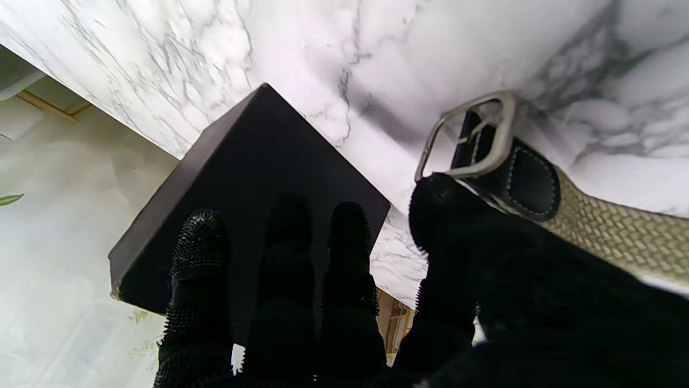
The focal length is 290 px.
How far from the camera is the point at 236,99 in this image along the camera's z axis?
224 millimetres

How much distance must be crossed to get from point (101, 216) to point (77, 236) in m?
0.040

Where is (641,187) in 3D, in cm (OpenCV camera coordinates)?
(13.8, -0.4, 13.1)

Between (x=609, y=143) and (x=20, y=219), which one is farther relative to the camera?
(x=20, y=219)

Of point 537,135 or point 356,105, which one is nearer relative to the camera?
point 537,135

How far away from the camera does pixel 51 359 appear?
0.397 meters

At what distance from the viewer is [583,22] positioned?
0.296 feet

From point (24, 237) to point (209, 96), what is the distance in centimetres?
38.8

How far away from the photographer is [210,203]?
16.6 cm

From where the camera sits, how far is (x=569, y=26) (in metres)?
0.093

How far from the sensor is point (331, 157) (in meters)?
0.220

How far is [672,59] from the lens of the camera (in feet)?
0.287

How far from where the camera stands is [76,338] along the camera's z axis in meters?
0.417

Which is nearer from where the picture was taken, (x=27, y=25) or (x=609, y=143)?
(x=609, y=143)

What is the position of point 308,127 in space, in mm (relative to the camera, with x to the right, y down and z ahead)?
(-21, -49, 208)

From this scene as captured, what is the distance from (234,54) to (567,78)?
169mm

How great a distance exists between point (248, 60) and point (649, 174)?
0.209 metres

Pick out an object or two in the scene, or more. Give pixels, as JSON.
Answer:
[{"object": "buckle", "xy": [471, 135]}]
